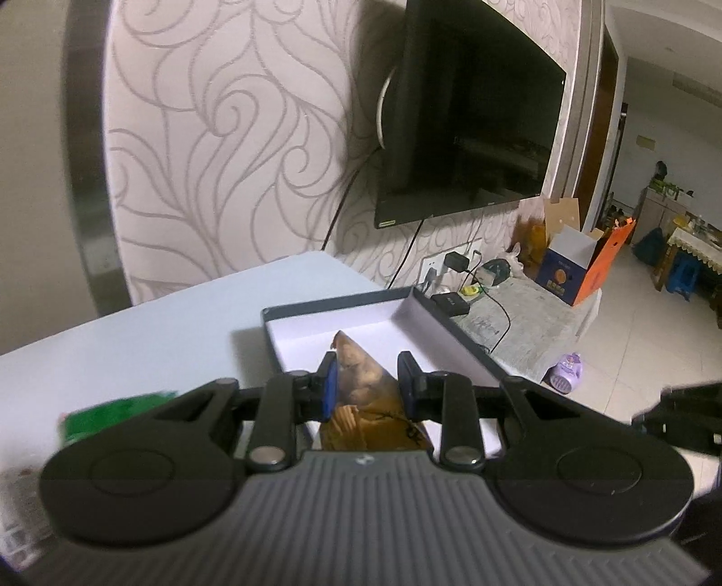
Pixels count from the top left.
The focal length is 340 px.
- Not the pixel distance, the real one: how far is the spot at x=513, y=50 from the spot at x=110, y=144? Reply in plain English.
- Straight-line distance, the spot at x=513, y=50 to the spot at x=110, y=144: 89.6 centimeters.
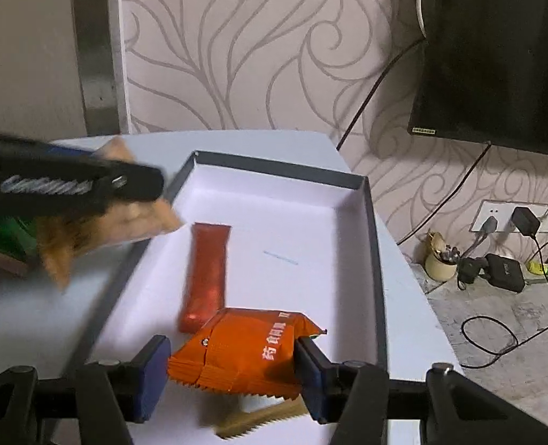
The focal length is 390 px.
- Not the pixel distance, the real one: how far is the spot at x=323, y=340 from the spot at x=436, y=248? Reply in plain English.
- Straight-line distance, the spot at x=323, y=340 to the spot at x=436, y=248: 64.9 centimeters.
